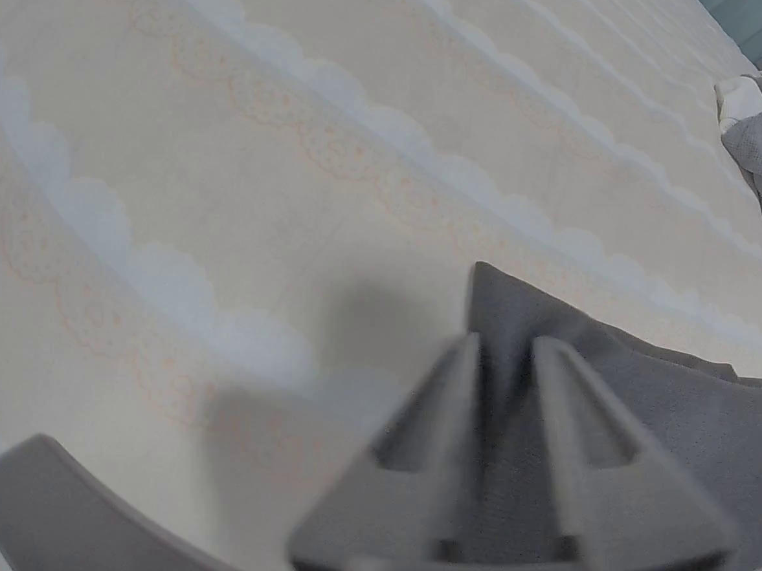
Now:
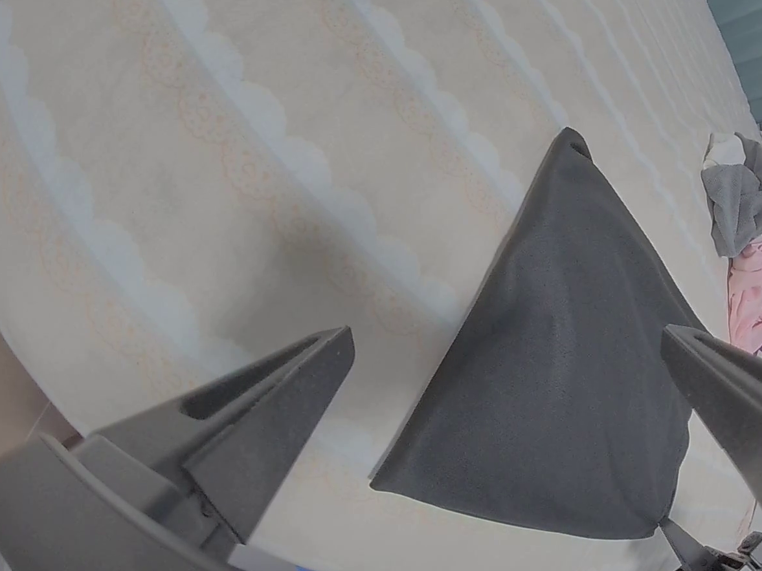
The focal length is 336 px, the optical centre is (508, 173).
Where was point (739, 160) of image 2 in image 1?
[761, 106]
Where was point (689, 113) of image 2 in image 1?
[678, 67]
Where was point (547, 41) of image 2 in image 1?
[362, 11]
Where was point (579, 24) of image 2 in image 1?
out of view
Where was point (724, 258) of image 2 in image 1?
out of view
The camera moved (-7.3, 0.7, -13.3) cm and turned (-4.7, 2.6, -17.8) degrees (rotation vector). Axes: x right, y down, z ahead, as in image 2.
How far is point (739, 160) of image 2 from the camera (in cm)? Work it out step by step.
Match in image 1: (761, 106)
Lens distortion: too large to triangulate
Estimated depth ≈ 51.1 cm
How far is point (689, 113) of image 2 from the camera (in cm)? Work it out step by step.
Match in image 1: (678, 67)
Lens distortion: too large to triangulate
Estimated depth ≈ 47.1 cm
